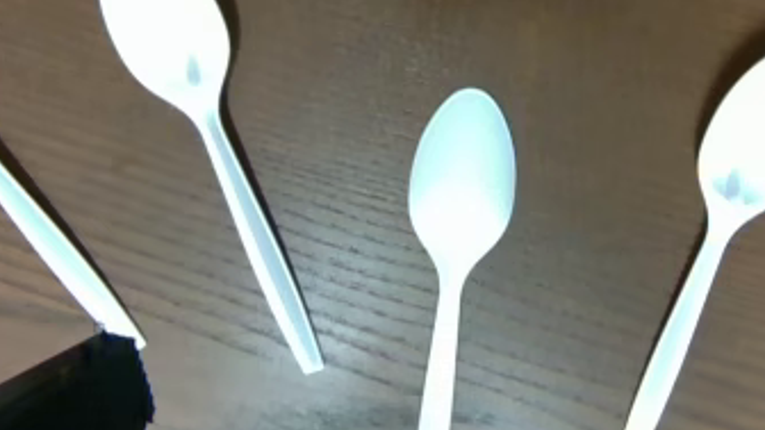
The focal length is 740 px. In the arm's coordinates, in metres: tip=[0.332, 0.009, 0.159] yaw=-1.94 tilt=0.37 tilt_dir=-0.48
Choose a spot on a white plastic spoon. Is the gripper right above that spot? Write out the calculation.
White plastic spoon: at (463, 171)
Spot straight below the gripper: (457, 171)
Offset right in the picture ≈ 0.001 m
Offset up in the picture ≈ -0.001 m
Picture right, in the arm's axes = (cos(yaw), sin(yaw)) = (cos(-1.94), sin(-1.94)) = (-0.361, -0.933)
Picture up, in the arm's axes = (-sin(yaw), cos(yaw)) = (0.933, -0.361)
Move = offset right × picture right + offset up × picture up = 0.001 × (-0.361, -0.933) + (-0.001) × (0.933, -0.361) = (-0.001, -0.001) m
Target = tip + move = (0.332, 0.009) + (-0.001, -0.001) = (0.331, 0.008) m
Length of the move = √((-0.001)² + (-0.001)²) = 0.001 m
Lined up (within 0.02 m)? 0.001 < 0.02, so yes
